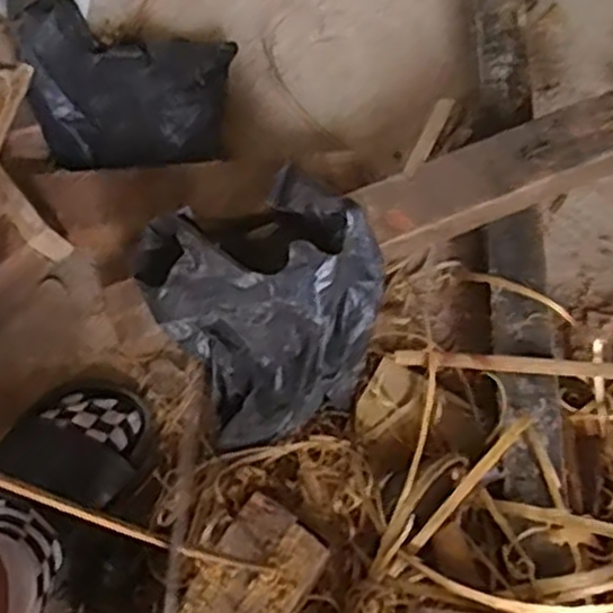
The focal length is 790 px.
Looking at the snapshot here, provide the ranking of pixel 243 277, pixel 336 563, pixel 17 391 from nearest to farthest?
pixel 243 277 < pixel 336 563 < pixel 17 391

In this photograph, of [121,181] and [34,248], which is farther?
[121,181]

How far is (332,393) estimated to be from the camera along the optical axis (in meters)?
0.705

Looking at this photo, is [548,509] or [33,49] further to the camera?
[33,49]

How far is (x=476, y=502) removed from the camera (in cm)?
66.5

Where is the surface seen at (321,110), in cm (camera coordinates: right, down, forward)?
(1.7, -21.3, 85.3)

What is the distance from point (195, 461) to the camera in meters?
0.720

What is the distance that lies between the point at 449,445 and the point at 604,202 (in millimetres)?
312

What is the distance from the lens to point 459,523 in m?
0.648

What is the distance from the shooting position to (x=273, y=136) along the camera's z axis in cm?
82.0

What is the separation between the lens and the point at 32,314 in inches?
31.18

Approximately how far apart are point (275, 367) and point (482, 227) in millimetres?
242

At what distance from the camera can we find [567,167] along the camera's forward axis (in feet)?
2.303

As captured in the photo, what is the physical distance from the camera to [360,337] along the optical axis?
0.661 m

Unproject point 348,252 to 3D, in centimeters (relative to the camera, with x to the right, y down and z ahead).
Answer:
(3.3, -4.2, 61.2)

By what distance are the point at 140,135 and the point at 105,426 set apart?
29.9 centimetres

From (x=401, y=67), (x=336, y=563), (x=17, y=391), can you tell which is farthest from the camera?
(x=401, y=67)

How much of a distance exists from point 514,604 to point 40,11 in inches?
27.28

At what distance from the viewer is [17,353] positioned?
2.570ft

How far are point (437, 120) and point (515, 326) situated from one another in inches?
10.24

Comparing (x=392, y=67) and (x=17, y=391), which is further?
(x=392, y=67)

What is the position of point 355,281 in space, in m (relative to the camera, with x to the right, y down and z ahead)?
(0.039, -0.021, 0.632)

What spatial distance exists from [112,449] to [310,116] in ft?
1.306
